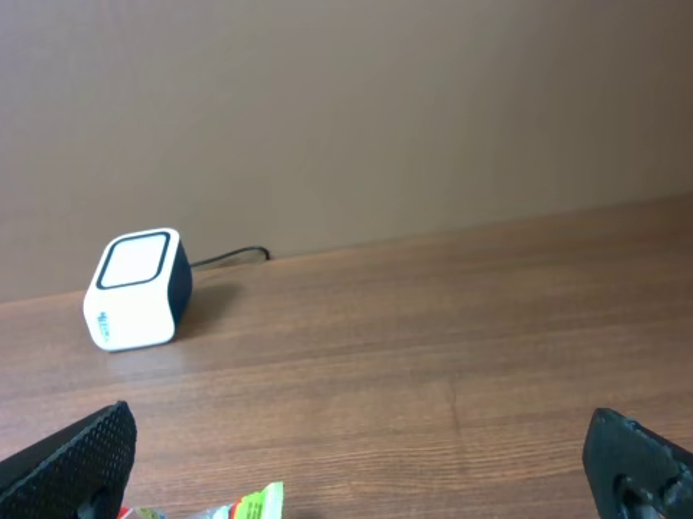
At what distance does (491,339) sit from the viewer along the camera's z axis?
400mm

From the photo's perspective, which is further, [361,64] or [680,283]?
[361,64]

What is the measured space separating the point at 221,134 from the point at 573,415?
0.470m

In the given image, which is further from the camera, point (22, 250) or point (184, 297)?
point (22, 250)

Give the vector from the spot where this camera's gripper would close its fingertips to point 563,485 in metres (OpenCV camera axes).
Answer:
(0.124, 0.097, 0.173)

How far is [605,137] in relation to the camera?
1.824ft

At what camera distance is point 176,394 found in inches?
16.25

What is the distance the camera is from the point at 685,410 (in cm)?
29.7

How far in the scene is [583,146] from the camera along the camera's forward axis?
0.562m

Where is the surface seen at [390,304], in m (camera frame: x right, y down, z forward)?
(0.045, 0.046, 0.477)

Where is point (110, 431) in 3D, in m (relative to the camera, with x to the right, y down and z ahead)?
(-0.043, 0.032, 0.087)

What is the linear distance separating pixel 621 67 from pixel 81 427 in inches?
24.43

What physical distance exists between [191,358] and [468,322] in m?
0.266

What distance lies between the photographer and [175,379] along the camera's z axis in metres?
0.431

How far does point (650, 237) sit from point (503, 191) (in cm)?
17.2

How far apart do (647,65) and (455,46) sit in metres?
0.223

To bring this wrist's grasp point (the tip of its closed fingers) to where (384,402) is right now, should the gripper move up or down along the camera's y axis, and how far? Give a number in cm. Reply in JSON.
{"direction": "down", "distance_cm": 7.5}

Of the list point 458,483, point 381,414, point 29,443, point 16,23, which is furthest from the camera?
point 16,23

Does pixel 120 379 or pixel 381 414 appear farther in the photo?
pixel 120 379

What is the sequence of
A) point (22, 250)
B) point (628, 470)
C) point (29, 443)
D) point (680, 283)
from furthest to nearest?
point (22, 250) → point (680, 283) → point (29, 443) → point (628, 470)

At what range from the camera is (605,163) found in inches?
22.46

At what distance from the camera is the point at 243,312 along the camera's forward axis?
1.706 feet

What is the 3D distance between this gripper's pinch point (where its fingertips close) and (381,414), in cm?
26.4

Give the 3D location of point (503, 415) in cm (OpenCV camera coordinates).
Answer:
(10.9, 10.9, 32.3)

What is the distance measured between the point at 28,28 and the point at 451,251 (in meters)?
0.534

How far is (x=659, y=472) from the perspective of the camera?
71mm

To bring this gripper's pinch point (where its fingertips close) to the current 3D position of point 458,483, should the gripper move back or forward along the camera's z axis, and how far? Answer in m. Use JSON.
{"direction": "forward", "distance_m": 0.188}
